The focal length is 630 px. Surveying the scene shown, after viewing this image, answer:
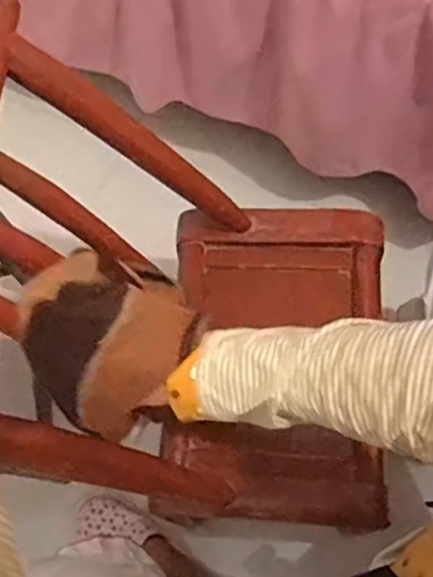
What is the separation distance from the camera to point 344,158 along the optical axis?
96.5 centimetres

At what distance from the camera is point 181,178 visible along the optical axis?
26.86 inches

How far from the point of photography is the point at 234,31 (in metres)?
0.883

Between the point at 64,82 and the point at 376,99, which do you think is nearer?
the point at 64,82

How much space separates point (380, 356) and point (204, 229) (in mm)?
418

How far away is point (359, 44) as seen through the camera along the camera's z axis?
2.593 ft

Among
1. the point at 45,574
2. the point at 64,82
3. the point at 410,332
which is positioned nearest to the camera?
the point at 410,332

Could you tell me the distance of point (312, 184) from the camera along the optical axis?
110.5cm

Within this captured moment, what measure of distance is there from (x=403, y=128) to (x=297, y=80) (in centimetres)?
16.1

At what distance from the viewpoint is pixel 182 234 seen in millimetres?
826

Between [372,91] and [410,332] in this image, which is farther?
[372,91]

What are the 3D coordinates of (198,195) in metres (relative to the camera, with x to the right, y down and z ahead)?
(-0.020, -0.102, 0.705)

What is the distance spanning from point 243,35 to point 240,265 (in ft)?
1.085

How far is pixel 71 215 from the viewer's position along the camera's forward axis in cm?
57.7

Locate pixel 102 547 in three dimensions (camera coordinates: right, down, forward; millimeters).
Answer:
(-125, 282, 671)

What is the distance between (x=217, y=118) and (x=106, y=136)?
45.7cm

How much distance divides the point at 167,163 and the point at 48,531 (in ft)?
1.806

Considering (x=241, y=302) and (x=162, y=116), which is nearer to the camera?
(x=241, y=302)

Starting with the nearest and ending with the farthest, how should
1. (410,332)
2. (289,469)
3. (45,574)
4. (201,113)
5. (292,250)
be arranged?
(410,332), (45,574), (289,469), (292,250), (201,113)

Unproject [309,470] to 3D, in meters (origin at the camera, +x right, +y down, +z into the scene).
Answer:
(0.103, 0.200, 0.680)

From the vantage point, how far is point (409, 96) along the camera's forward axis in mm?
833

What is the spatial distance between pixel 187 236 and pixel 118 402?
14.90 inches

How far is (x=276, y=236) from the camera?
78.4 centimetres
